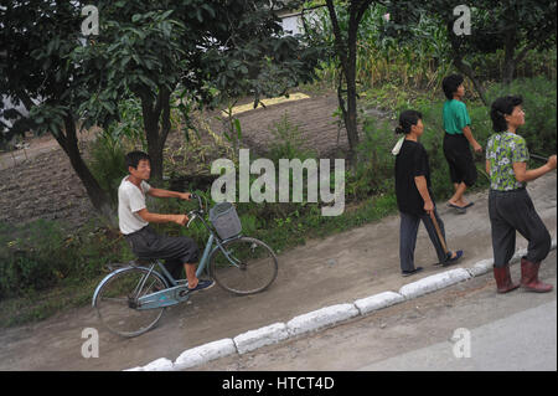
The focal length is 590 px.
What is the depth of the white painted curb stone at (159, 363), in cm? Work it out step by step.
Opposite edges: (141, 367), (173, 366)
Real span ≈ 30.0 cm
Apparent span = √((173 − 141)² + (367 − 366)²) = 32 px
Depth = focal length × real span ÷ apparent span = 590 × 30.0 ÷ 32 = 553.1 cm
